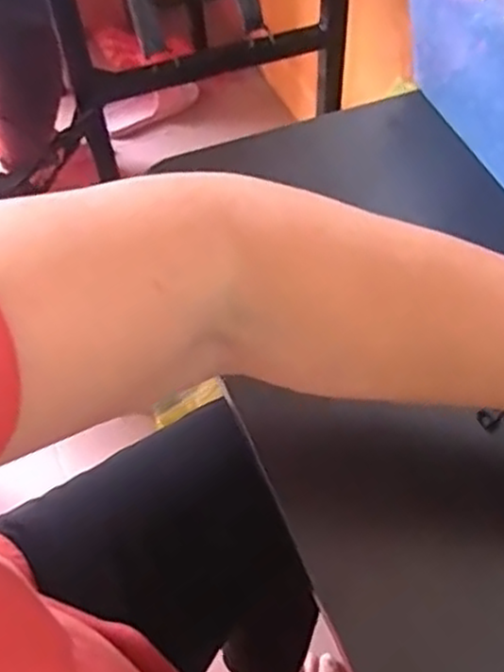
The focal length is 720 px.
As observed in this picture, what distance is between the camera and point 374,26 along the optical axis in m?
1.126

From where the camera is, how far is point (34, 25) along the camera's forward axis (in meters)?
1.167

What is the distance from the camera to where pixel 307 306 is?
0.895 feet

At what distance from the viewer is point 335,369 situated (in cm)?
29.5

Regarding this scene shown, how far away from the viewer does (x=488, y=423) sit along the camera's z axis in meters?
0.375

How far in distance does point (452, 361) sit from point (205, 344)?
0.100m

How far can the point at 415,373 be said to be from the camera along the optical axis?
0.961 ft

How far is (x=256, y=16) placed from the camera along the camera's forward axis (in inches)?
39.22

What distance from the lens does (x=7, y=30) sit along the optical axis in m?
1.180

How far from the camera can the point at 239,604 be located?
0.572 m

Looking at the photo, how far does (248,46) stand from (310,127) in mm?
526

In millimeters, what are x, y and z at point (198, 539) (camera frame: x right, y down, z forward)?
(-39, 160, 564)

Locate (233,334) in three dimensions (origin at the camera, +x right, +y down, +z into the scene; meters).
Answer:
(-0.006, 0.000, 0.292)

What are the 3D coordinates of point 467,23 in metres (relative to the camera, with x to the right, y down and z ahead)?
(0.136, -0.193, 0.442)
